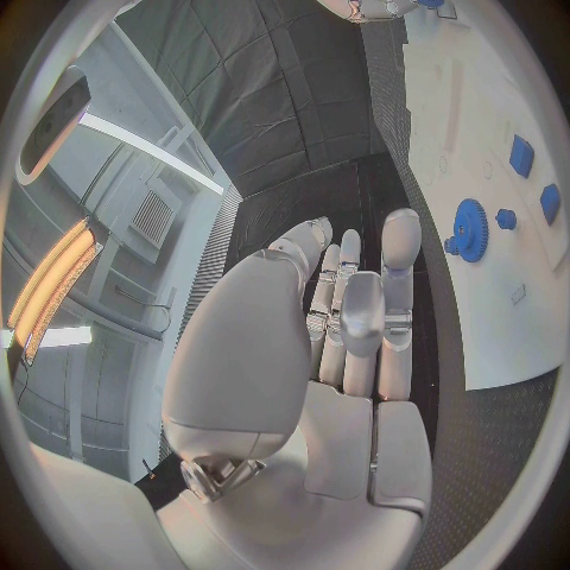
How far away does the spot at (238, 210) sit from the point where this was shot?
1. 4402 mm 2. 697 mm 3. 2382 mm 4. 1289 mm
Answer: 4.
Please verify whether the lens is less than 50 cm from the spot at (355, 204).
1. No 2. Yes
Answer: 1.
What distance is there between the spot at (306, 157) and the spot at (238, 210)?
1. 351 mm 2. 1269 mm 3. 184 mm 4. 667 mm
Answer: 4.
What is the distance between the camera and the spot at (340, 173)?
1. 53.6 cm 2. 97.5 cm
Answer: 2.
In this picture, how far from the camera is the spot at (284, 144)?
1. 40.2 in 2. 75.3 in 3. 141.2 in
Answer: 1.
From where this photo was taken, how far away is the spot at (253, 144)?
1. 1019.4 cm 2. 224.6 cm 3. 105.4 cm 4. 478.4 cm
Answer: 3.
